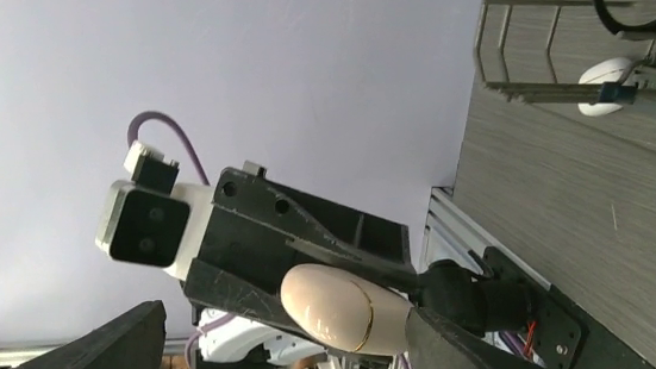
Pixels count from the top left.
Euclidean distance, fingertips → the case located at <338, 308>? 2.0 cm
